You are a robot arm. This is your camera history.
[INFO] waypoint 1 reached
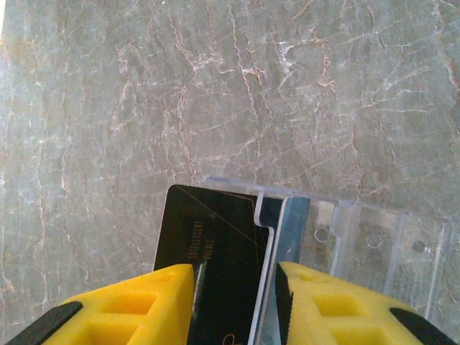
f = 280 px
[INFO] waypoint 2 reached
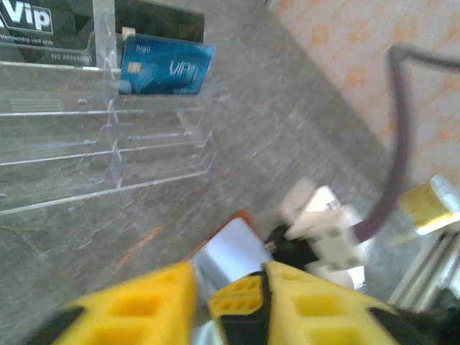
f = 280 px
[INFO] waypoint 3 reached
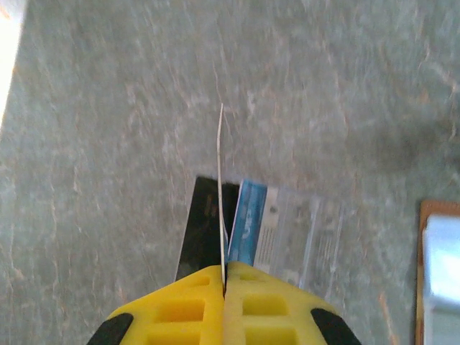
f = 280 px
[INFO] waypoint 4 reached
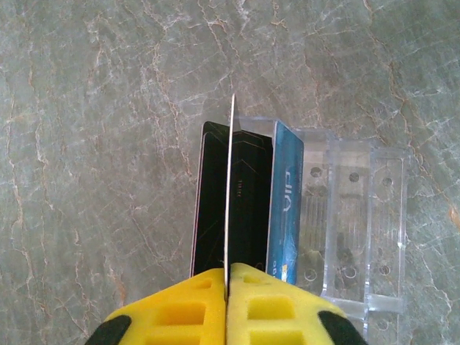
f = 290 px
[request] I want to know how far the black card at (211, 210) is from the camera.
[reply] about 13.0 cm
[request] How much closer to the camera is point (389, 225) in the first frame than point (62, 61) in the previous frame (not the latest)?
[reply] 22.9 cm
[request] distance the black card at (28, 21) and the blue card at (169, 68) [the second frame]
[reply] about 10.5 cm
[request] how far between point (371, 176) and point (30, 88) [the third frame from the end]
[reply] about 49.3 cm
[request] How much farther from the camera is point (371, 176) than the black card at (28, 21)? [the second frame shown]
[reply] about 30.5 cm
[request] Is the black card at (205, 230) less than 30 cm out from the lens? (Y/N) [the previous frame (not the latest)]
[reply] Y
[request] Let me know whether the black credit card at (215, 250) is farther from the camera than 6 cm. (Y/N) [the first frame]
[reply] Y
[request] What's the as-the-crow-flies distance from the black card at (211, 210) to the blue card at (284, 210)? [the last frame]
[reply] about 3.8 cm
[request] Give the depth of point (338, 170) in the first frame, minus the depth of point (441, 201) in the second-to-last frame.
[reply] -6.6 cm
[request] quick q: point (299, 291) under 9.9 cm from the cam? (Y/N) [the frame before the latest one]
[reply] Y
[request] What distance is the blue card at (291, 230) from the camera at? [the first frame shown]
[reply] about 12.2 cm
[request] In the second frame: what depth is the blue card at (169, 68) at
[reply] about 25.4 cm
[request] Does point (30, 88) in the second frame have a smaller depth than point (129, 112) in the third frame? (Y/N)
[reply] Y
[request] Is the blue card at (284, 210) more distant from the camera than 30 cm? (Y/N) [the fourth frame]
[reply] N
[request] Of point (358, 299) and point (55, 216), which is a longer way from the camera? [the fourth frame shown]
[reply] point (55, 216)
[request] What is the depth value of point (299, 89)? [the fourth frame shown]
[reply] about 23.0 cm
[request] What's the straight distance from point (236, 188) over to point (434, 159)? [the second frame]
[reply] about 48.7 cm
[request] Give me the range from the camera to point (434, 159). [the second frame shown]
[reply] about 57.1 cm
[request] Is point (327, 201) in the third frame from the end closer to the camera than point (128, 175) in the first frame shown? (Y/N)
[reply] Y
